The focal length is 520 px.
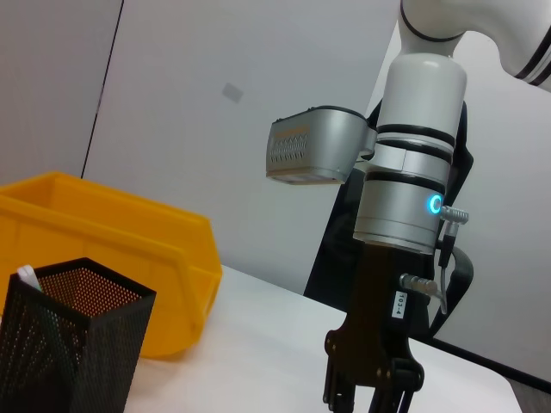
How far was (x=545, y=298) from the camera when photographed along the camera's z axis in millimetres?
2595

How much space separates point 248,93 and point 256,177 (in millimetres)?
130

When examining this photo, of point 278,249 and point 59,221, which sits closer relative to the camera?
point 59,221

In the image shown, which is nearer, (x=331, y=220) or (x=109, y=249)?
(x=109, y=249)

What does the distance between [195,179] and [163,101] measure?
5.12 inches

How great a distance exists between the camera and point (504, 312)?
263.8cm

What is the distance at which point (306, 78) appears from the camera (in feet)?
2.572

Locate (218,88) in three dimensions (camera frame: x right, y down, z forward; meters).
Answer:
(-0.077, -0.184, 0.801)

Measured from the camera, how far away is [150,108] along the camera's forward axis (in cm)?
81.6

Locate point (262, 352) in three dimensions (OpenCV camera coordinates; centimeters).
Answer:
(-0.8, 16.1, 58.5)

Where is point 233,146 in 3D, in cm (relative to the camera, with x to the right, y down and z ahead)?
(-5.5, -9.6, 81.7)

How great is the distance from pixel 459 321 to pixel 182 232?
2.405m

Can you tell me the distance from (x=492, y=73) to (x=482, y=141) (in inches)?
11.87

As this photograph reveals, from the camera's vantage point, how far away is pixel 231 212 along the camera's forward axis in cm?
83.8

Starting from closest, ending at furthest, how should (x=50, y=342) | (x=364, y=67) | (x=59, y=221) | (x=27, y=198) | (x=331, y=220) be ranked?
(x=50, y=342)
(x=59, y=221)
(x=27, y=198)
(x=364, y=67)
(x=331, y=220)

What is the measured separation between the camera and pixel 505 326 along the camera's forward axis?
8.717 feet

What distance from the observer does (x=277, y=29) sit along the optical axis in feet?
2.541

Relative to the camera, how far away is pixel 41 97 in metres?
0.646

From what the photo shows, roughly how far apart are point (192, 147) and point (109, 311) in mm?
504

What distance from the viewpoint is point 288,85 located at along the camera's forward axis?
78.9 centimetres

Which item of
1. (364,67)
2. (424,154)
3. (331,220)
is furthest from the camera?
(331,220)

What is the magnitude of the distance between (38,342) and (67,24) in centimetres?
45.2
